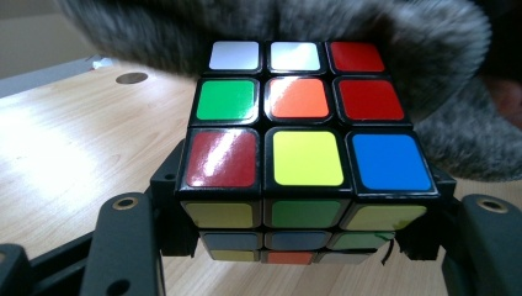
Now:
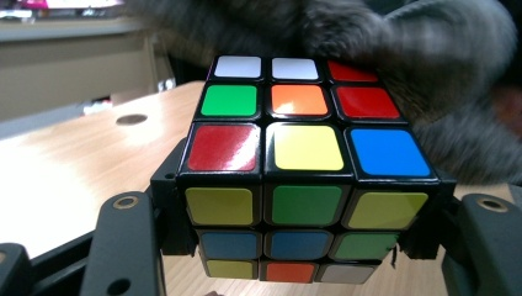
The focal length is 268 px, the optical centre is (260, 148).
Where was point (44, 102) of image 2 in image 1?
[51, 56]
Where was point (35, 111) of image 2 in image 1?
[42, 65]
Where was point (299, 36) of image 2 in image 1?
moved
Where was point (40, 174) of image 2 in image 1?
[41, 134]
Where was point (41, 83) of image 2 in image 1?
[44, 35]
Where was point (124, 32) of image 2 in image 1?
out of view
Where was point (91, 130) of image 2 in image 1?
[92, 88]
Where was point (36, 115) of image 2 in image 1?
[43, 69]
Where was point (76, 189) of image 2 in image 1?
[77, 150]
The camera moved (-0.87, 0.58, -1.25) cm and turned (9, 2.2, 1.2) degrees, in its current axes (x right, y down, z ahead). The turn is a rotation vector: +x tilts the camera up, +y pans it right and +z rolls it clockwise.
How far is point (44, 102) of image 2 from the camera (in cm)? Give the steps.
In image 1: (51, 56)
Lens distortion: small
Corrected for the turn = (51, 56) rotated by (-9, -2.2, -1.2) degrees = (41, 103)
Disparity in x = 41 − 44 = -3 px, too small to triangulate
Estimated depth ≈ 131.7 cm
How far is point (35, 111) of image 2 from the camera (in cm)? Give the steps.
In image 1: (42, 65)
Lens distortion: small
Corrected for the turn = (42, 65) rotated by (-9, -2.2, -1.2) degrees = (31, 112)
Disparity in x = 31 − 35 = -4 px, too small to triangulate
Estimated depth ≈ 129.0 cm
